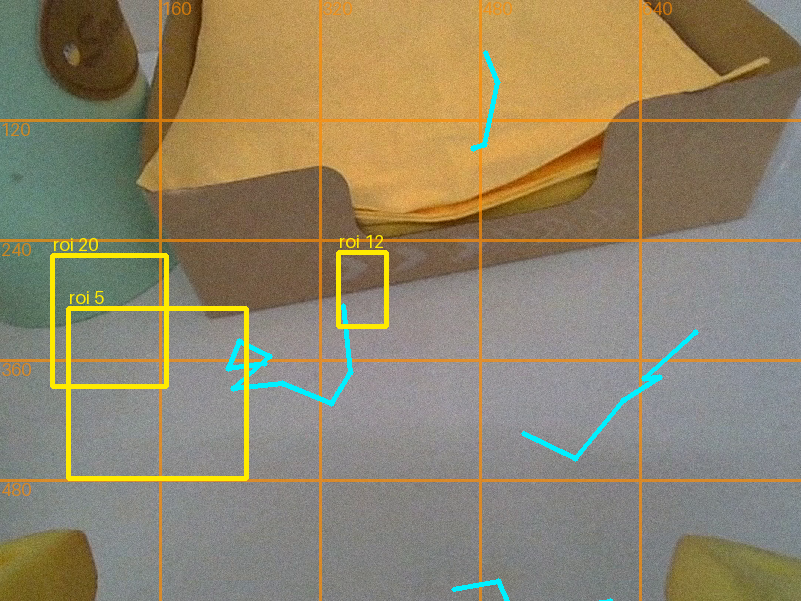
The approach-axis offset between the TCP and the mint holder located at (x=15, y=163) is 4.6 inches.
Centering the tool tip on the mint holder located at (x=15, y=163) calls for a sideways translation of 4.5 inches left.
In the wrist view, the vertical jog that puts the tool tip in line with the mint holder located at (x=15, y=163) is 1.8 inches up.
